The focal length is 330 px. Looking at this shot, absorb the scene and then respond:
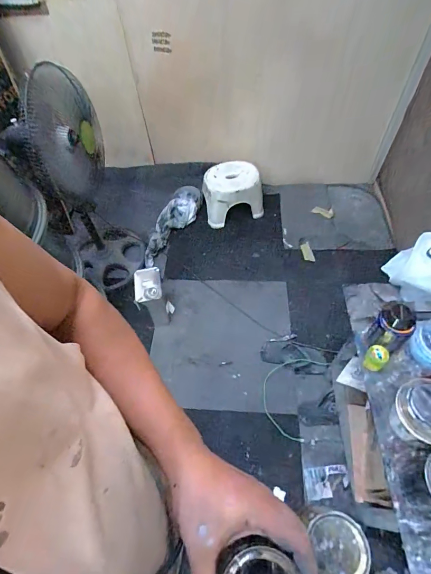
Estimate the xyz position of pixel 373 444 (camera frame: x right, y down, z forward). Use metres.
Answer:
(0.457, 0.457, 0.968)

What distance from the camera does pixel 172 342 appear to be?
1.370m

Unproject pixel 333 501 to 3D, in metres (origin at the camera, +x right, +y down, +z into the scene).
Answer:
(0.381, 0.693, 1.084)

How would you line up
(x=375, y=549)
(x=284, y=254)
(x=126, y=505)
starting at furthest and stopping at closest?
1. (x=284, y=254)
2. (x=375, y=549)
3. (x=126, y=505)

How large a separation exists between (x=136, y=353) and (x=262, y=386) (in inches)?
37.91

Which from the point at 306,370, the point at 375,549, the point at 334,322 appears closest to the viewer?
the point at 375,549

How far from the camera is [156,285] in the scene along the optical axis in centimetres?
128.3

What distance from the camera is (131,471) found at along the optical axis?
285 millimetres

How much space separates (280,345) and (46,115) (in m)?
1.163

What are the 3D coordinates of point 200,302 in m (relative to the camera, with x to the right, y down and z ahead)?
(-0.067, 0.072, 1.505)

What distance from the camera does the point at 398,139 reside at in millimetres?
1674

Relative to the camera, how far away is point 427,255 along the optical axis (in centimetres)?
75.9

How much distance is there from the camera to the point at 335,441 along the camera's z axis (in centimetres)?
114.8

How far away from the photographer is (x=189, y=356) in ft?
4.428

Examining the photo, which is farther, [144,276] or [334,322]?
[334,322]

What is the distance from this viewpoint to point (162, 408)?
36.9cm

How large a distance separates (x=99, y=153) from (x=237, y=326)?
86.8cm

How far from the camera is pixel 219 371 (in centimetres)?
131.0

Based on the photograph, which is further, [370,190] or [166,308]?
[370,190]

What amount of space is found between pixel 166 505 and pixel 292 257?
1.467m

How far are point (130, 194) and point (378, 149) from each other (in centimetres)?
135.1

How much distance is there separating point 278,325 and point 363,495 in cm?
66.0

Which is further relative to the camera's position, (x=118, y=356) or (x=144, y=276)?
(x=144, y=276)
